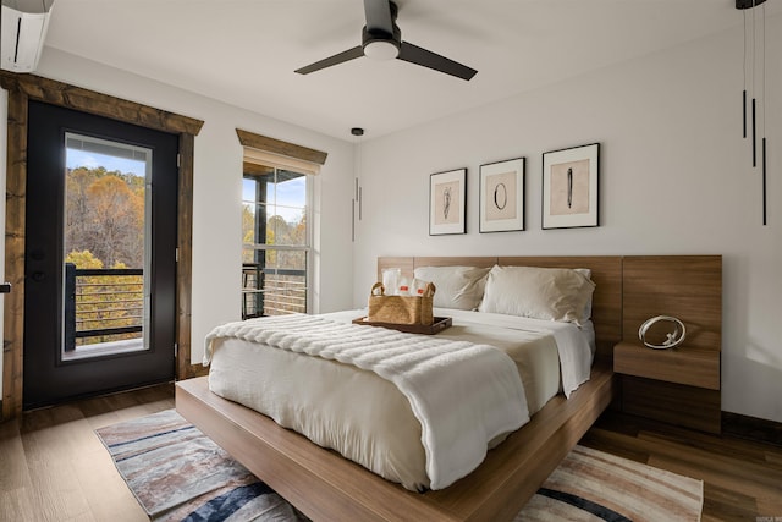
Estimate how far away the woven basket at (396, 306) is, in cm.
240.4
